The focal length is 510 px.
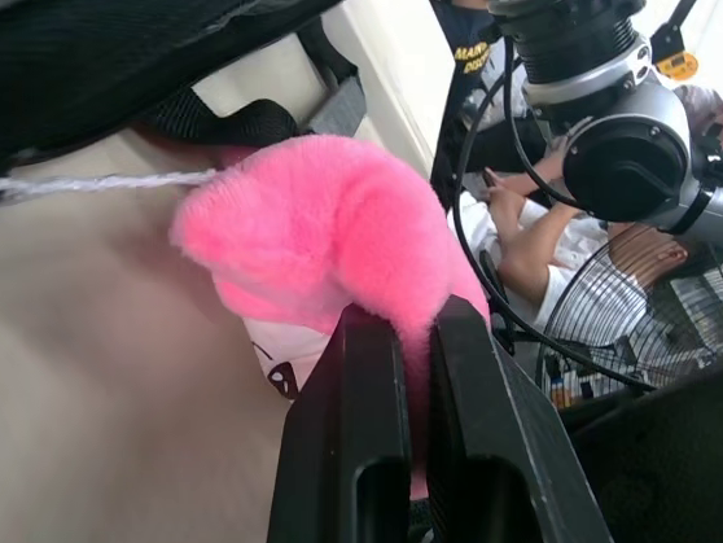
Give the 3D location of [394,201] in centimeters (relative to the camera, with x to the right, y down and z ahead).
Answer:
(0.5, -1.1, 8.1)

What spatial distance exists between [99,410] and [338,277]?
0.054m

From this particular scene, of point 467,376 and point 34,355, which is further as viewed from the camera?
point 34,355

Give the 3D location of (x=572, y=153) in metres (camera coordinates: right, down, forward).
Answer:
(0.114, -0.064, 0.273)

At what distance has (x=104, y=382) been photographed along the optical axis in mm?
98

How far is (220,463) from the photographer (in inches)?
4.44

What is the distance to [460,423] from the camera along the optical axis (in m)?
0.061

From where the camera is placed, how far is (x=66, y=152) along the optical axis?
10.7 centimetres

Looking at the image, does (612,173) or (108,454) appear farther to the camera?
(612,173)

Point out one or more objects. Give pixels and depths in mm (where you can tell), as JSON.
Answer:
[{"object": "bag", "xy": [132, 29]}, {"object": "pompom", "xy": [324, 228], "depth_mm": 82}]

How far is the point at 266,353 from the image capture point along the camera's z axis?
12.5cm

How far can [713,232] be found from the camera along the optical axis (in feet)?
0.955

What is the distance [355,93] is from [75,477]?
0.697 ft

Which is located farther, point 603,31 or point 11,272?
point 603,31

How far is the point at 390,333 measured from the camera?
0.239 feet

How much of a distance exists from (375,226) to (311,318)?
0.021m

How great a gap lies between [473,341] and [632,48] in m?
0.252

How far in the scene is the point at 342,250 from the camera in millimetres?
80
